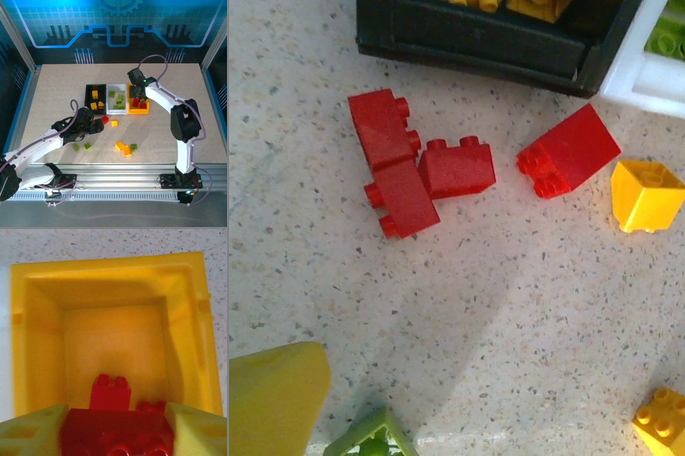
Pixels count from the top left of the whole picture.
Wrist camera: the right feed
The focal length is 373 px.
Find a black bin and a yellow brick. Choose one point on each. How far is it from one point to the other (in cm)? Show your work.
Black bin: at (485, 41), depth ≈ 17.2 cm
Yellow brick: at (648, 194), depth ≈ 20.3 cm
Gap across the image ≈ 11.1 cm
Depth gap = 20.3 − 17.2 = 3.1 cm
Straight-line distance = √(gap across the image² + depth gap²) = √(11.1² + 3.1²) = 11.5 cm
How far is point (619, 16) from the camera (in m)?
0.168
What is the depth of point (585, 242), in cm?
22.2
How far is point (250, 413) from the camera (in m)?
0.068
